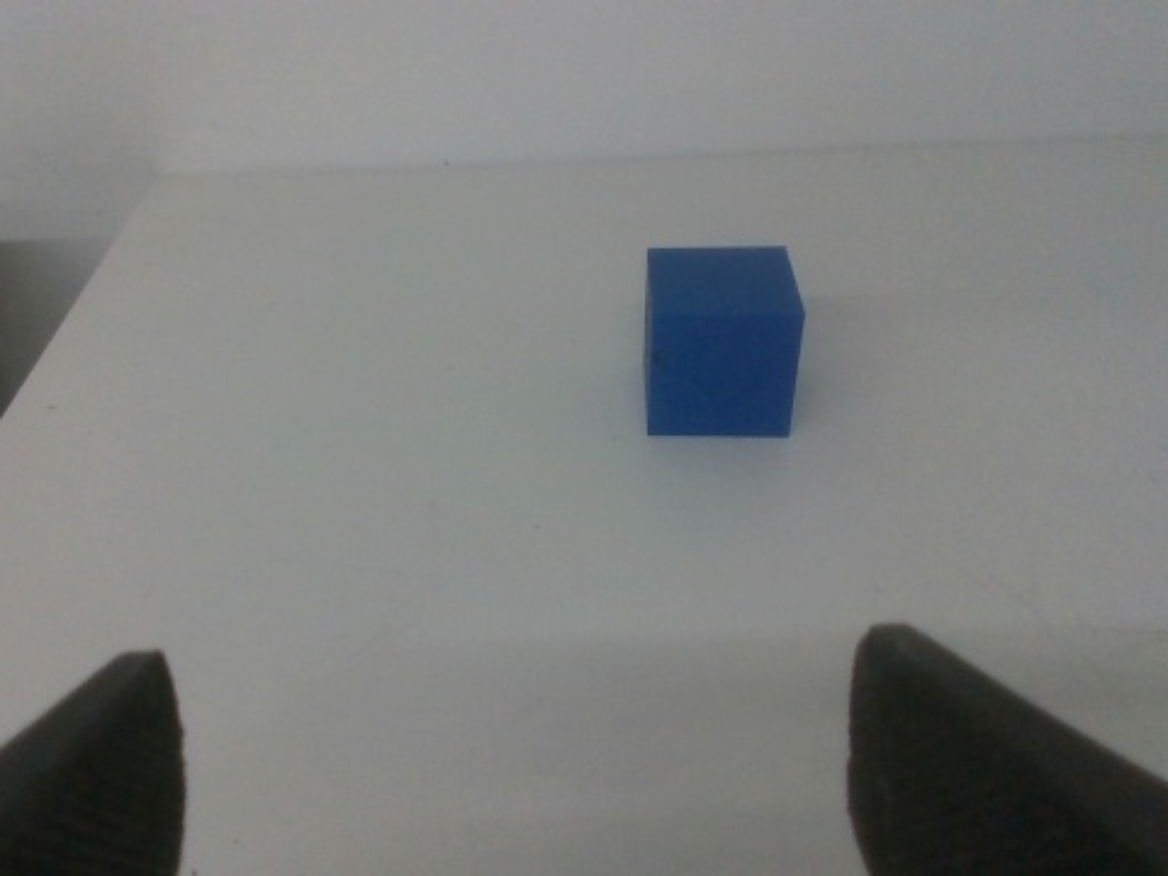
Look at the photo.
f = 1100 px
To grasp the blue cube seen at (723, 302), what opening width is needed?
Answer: 4.8 cm.
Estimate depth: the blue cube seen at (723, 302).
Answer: 35.4 cm.
